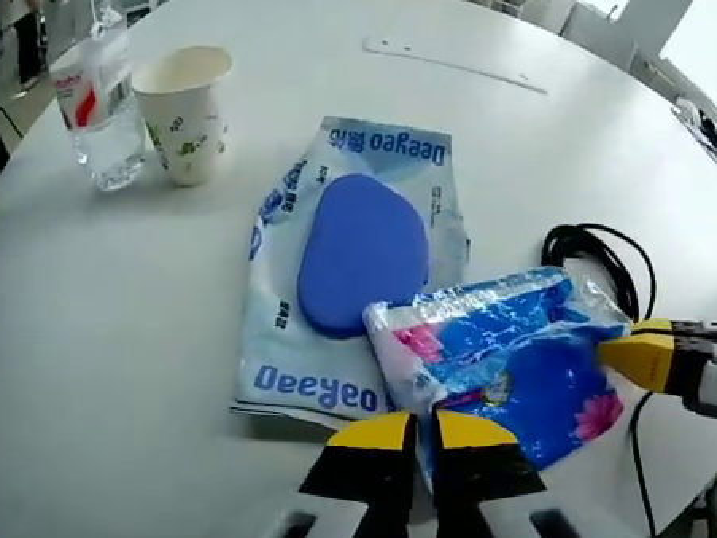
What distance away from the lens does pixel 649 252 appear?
0.853 ft

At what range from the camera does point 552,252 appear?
222mm

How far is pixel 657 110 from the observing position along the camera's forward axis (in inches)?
26.00

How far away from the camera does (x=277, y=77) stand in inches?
12.12

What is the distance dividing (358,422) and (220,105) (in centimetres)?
19.0

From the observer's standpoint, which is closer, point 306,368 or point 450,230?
point 306,368

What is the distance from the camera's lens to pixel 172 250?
0.624 ft

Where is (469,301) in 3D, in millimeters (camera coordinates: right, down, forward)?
(57, 17, 165)

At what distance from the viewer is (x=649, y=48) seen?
1475 mm

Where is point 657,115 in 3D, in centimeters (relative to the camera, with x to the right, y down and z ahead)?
(85.5, -46.9, 61.5)

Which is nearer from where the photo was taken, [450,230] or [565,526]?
[565,526]

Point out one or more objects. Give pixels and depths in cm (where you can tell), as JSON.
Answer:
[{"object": "coiled black cable", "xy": [604, 261]}, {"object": "blue plastic tissue packet", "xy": [501, 363], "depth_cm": 12.5}, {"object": "thin white strip", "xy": [452, 64], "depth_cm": 39.3}, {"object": "larger white-and-blue wipes pack", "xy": [352, 271], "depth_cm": 19.0}, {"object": "paper cup", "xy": [185, 109], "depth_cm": 16.0}, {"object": "clear water bottle", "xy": [99, 93]}]

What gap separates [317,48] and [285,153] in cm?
21.9

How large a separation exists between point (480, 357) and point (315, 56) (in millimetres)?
378

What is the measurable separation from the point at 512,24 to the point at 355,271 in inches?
36.25

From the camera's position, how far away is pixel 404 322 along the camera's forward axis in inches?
6.25

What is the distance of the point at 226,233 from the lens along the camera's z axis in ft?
0.663

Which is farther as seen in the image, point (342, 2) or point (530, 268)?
point (342, 2)
